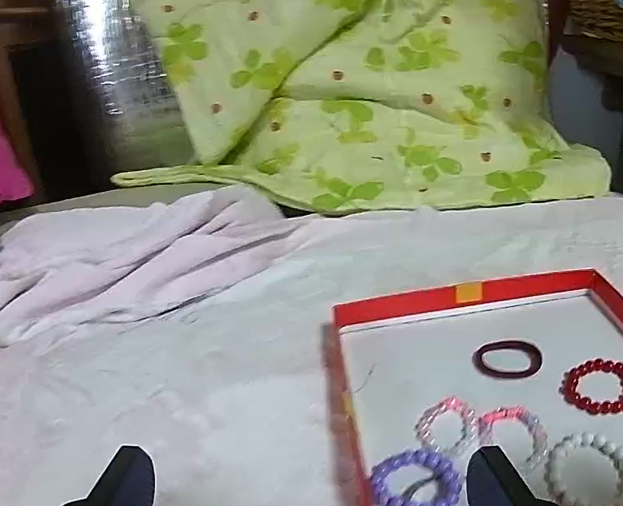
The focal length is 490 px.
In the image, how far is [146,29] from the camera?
868 mm

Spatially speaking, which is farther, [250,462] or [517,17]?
[517,17]

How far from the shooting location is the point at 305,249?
0.627m

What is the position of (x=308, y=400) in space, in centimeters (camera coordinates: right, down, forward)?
(-0.2, 11.5, 37.2)

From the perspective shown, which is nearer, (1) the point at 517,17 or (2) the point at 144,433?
(2) the point at 144,433

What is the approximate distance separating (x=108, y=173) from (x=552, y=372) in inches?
38.44

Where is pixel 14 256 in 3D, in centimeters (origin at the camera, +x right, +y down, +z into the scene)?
(-40.9, -0.7, 59.2)

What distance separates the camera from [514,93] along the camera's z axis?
857 millimetres

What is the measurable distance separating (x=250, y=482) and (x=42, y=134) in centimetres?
87.4

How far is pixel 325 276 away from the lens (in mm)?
557

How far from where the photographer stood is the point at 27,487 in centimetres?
31.0

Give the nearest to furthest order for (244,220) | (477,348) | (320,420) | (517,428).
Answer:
(517,428) → (320,420) → (477,348) → (244,220)

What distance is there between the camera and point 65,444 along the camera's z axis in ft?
1.157

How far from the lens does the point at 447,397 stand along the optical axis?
347mm

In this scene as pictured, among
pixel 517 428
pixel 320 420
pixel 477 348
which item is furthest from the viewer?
pixel 477 348

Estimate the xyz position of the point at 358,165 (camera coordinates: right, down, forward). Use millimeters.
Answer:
(76, -145, 793)

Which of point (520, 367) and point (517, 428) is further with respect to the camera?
point (520, 367)

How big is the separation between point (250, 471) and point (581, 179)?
0.664 meters

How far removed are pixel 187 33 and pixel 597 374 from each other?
2.850 ft

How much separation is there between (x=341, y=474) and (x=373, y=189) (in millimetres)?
505

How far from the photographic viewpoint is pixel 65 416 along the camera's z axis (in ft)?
1.271

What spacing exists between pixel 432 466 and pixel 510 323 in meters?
0.178

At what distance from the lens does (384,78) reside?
840mm
